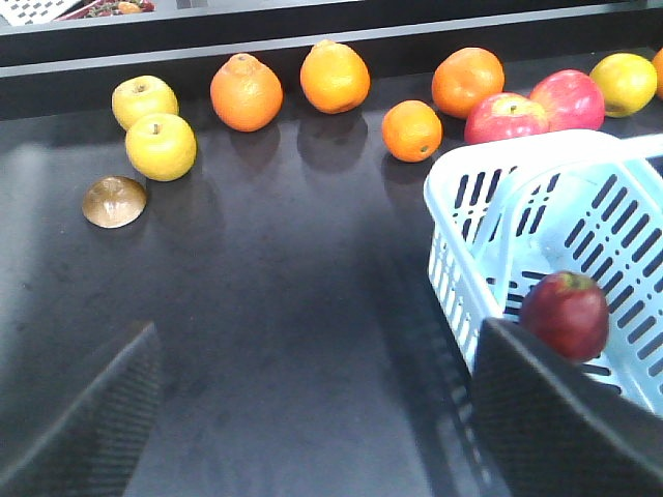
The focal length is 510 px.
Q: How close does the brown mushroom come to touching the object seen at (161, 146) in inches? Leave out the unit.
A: 0.4
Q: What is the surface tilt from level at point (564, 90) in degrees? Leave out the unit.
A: 26
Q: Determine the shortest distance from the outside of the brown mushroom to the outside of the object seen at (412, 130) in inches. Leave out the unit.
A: 11.5
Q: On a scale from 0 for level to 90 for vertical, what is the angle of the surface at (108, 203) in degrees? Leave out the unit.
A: 27
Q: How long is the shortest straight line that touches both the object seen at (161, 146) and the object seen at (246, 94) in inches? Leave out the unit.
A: 2.3
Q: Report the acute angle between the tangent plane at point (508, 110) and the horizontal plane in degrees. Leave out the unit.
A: 10
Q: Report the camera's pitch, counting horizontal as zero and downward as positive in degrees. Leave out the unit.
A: 53
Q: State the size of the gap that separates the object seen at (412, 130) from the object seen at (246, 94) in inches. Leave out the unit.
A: 5.4
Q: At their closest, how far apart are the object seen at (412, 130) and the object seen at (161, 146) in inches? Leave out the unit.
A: 9.0
